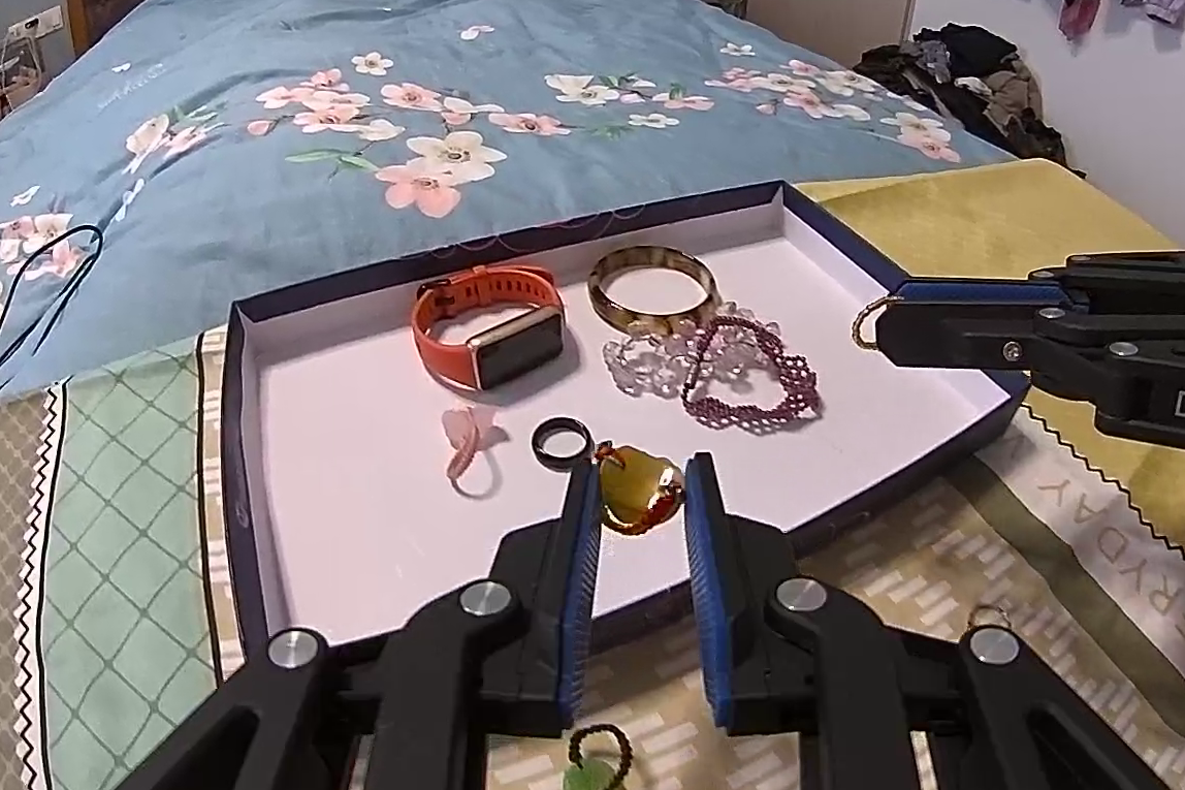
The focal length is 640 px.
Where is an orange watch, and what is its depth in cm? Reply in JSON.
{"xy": [519, 344], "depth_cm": 24.9}
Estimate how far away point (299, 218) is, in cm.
44.2
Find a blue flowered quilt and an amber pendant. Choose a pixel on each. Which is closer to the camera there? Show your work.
Blue flowered quilt: at (393, 88), depth ≈ 71.4 cm
Amber pendant: at (640, 484), depth ≈ 12.3 cm
Depths: 12.3 < 71.4
Closer: amber pendant
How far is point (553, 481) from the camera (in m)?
0.22
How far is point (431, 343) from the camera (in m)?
0.24
